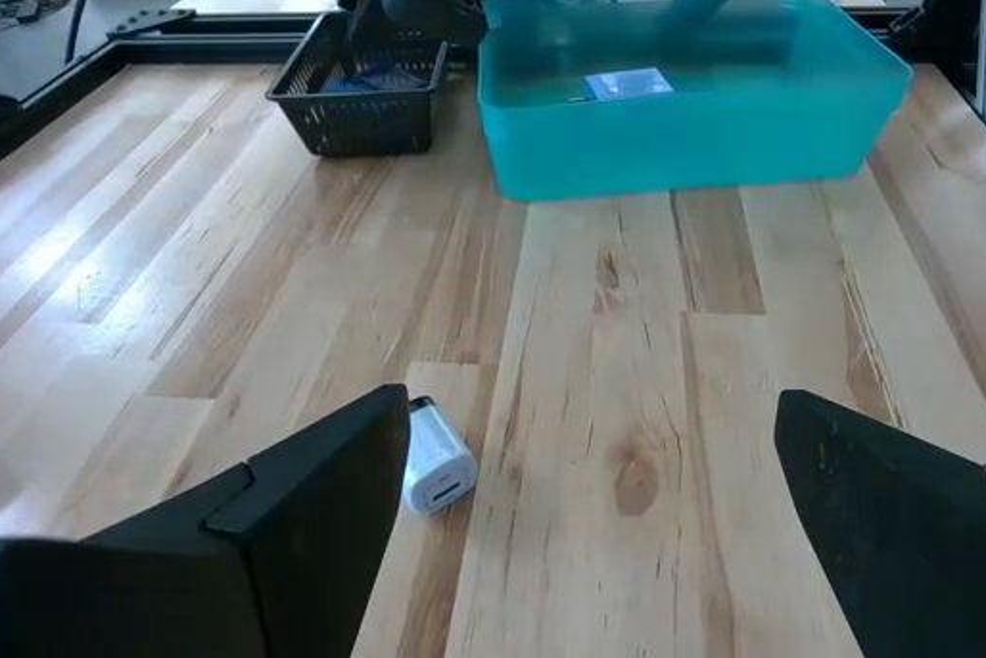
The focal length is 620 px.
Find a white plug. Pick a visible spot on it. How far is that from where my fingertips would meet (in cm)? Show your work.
Where the fingertips would meet: pixel (594, 425), depth: about 11.0 cm
White plug: pixel (442, 465), depth: about 23.1 cm
Ahead = object depth - fingertip depth = 23.1 - 11.0 = 12.1 cm
Right of the fingertips: about -4.5 cm
Down from the fingertips: about 3.6 cm
Distance = sqrt(ahead^2 + right^2 + down^2) = sqrt(12.1^2 + (-4.5)^2 + 3.6^2) = 13.4 cm
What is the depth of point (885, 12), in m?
0.547
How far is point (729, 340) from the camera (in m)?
0.309
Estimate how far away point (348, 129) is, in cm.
42.2
